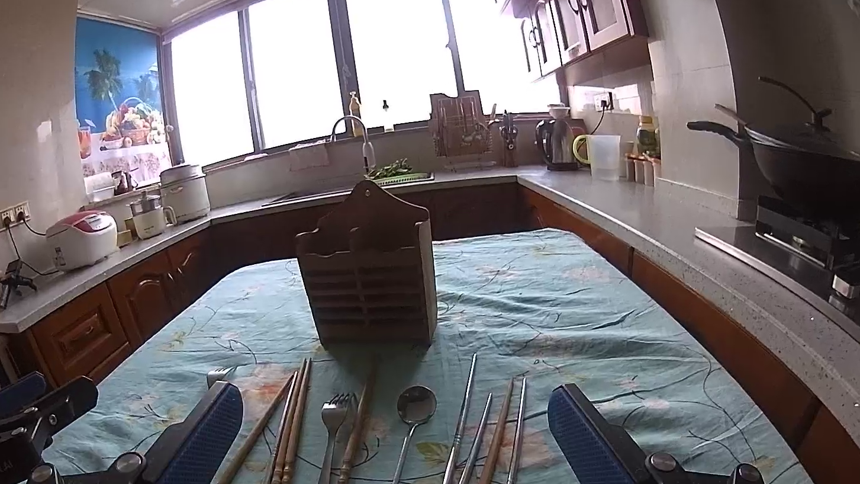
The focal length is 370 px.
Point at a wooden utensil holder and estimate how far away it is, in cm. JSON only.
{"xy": [369, 275], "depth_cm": 39.3}
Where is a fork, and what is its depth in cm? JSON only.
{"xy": [330, 444], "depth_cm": 27.3}
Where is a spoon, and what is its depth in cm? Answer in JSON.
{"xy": [401, 461], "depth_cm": 25.1}
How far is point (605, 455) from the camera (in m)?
0.07
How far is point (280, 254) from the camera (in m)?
1.60
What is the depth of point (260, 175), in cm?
203.5
